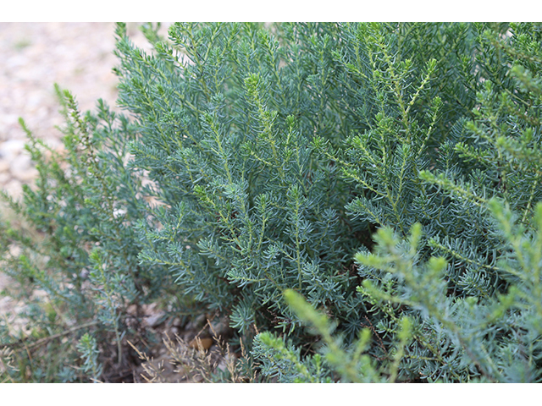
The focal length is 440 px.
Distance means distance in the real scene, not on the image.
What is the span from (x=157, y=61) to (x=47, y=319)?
1.58m

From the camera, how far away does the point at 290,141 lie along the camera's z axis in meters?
1.56

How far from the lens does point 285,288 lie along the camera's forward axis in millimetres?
1715

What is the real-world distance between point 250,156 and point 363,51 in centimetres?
60

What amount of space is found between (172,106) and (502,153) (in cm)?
124

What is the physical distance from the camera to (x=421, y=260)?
1558 millimetres

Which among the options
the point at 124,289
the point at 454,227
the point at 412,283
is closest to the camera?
the point at 412,283

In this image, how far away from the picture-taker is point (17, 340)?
88.1 inches

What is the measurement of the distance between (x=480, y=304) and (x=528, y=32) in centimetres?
100

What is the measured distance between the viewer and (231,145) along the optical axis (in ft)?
5.52

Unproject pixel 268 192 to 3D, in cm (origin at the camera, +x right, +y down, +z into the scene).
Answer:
(-1, -4, 175)

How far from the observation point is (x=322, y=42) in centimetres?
178

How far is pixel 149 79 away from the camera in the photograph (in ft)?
6.23

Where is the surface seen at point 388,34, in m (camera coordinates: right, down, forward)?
(0.44, -0.63, 1.62)

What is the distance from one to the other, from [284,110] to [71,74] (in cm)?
426

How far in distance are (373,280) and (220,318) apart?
3.15ft

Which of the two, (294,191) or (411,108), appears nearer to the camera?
(294,191)

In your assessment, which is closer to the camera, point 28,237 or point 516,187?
point 516,187

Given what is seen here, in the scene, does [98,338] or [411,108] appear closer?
[411,108]

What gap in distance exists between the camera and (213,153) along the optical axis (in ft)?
5.59

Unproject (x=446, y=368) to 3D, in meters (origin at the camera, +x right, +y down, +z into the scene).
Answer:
(0.56, 0.52, 1.38)

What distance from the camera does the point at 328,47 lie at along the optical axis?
1819mm

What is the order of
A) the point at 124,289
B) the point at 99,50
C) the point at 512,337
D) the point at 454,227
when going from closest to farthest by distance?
the point at 512,337, the point at 454,227, the point at 124,289, the point at 99,50
